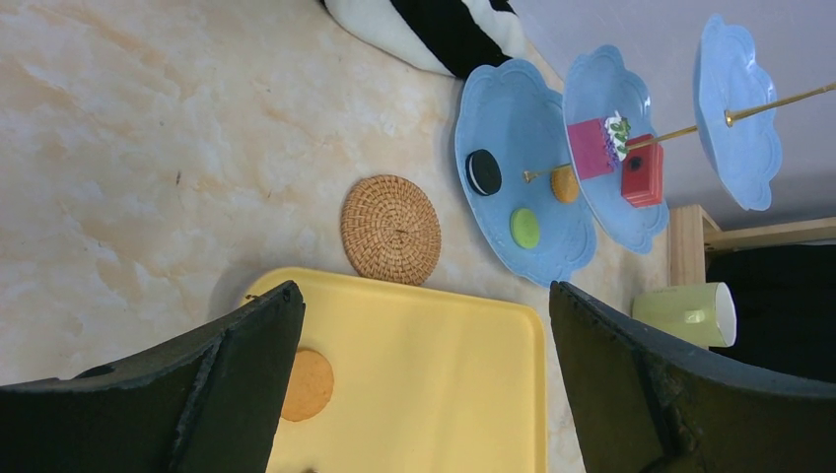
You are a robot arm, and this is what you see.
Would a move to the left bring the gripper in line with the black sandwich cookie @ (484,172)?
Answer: No.
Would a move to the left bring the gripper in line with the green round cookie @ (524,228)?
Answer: No.
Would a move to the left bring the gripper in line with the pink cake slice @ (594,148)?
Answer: No.
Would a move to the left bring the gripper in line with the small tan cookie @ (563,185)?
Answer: No.
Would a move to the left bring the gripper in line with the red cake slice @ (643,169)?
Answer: No.
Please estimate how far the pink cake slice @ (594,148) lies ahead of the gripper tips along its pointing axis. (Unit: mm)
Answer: 192 mm.
